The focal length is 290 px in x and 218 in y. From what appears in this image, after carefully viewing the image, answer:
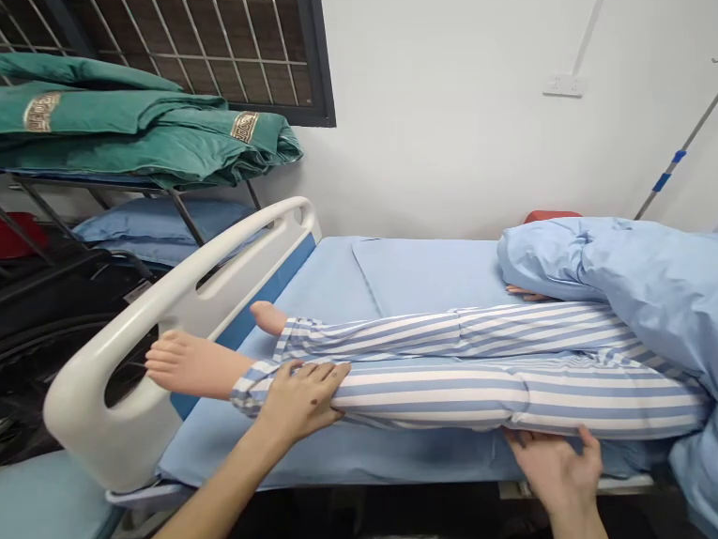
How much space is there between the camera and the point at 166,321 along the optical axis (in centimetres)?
57.1

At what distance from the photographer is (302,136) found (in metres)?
1.38

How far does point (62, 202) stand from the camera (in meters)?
1.89

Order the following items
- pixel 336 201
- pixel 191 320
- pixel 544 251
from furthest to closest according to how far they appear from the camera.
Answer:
pixel 336 201 > pixel 544 251 > pixel 191 320

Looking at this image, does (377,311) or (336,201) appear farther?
(336,201)

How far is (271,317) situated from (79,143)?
3.416 ft

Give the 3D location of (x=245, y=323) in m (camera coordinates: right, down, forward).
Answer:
(-0.234, 0.152, 0.760)

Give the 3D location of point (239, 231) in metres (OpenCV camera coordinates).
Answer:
(-0.243, -0.116, 0.718)

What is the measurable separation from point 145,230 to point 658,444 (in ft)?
6.02

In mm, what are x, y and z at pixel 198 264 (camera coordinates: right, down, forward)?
(-267, -19, 611)

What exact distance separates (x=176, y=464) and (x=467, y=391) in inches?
18.77

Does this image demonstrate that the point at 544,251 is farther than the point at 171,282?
Yes

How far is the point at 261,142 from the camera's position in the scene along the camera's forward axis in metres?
1.14

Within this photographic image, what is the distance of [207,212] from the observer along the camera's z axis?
1615 mm

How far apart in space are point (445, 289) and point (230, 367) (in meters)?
0.60

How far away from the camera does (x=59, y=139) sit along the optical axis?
1.15 meters

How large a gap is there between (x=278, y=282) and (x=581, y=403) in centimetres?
76.9

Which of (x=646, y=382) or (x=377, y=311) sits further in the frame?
(x=377, y=311)

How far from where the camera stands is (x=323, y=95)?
1199mm

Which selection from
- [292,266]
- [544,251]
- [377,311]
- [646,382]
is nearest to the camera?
[646,382]

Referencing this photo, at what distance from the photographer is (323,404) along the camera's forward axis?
0.40m

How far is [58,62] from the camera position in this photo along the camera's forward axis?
3.180 feet

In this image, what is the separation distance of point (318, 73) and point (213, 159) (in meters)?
0.66
